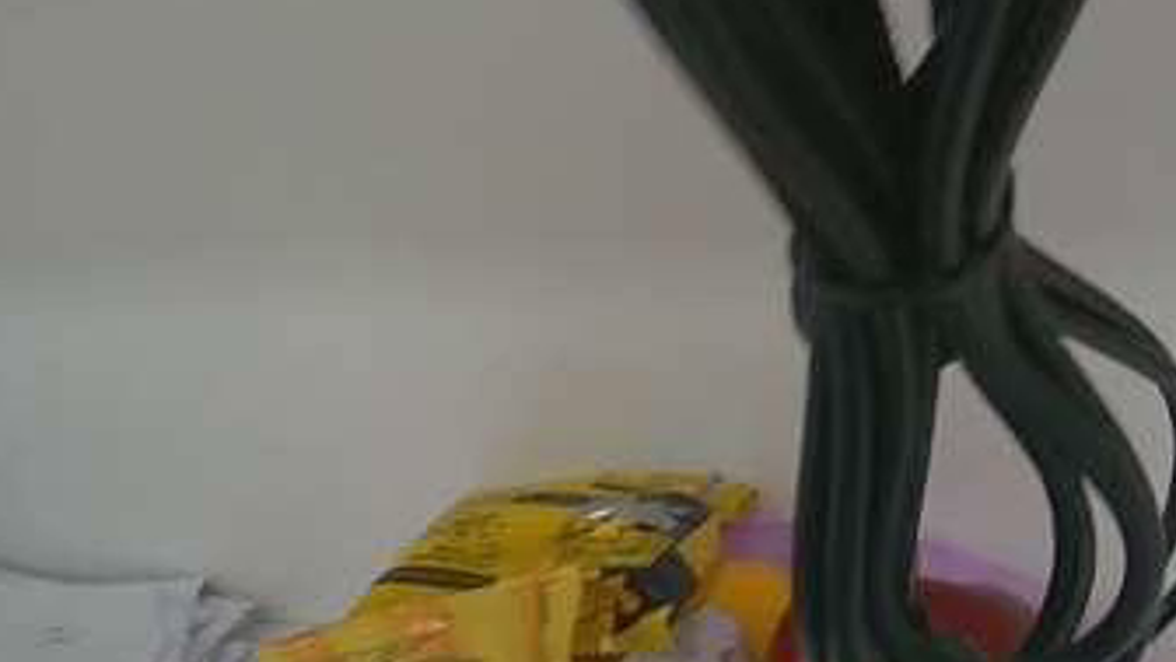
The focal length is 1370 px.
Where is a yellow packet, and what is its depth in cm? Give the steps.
Pixel: (638, 534)
Endpoints: (402, 553), (714, 566)
Apparent size = sqrt((714 - 402)**2 + (566 - 553)**2) = 312 px
Physical size ~ 8.8 cm
Depth = focal length * physical size / apparent size = 1370 * 8.8 / 312 = 38.6 cm
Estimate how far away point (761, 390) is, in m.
0.434
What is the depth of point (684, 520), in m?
0.393
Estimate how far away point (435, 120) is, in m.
0.422
